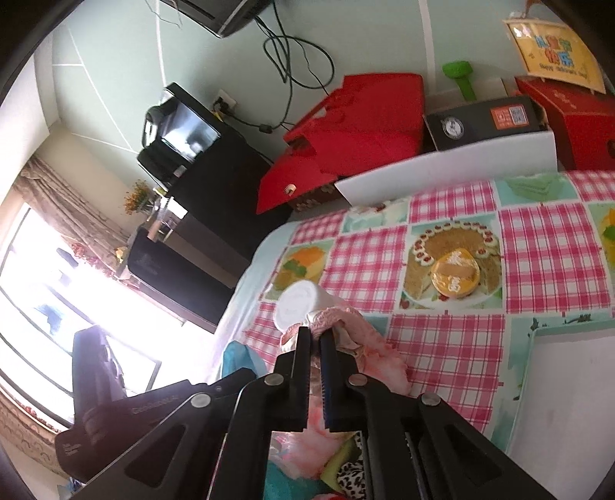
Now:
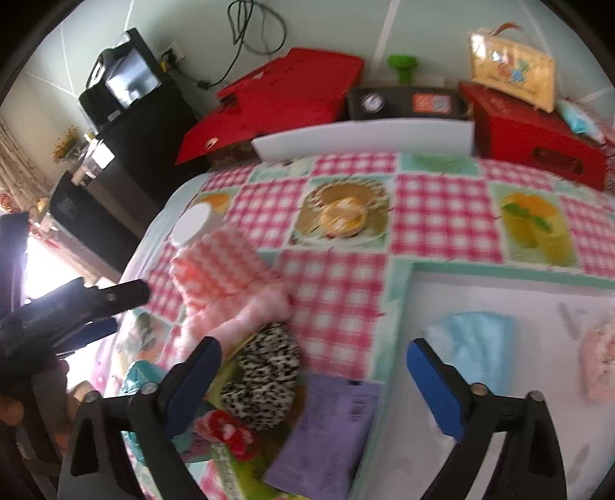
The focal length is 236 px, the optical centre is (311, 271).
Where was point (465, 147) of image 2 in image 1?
[553, 162]
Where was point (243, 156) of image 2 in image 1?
[326, 198]
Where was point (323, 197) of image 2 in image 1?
[429, 248]
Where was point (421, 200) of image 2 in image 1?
[528, 241]
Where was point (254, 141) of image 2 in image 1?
[336, 185]
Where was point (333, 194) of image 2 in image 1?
[439, 245]
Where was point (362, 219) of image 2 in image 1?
[477, 275]
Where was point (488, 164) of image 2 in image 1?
[578, 179]
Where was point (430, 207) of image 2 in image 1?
[538, 247]
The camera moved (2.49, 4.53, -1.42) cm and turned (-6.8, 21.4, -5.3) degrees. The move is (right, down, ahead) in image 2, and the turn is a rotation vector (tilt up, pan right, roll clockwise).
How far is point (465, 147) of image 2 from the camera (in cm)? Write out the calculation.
Same point in image 1: (553, 162)
Lens distortion: too large to triangulate
Depth: about 28.0 cm
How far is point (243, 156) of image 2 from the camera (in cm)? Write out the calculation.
Same point in image 1: (326, 198)
Lens distortion: too large to triangulate
Depth: about 60.9 cm
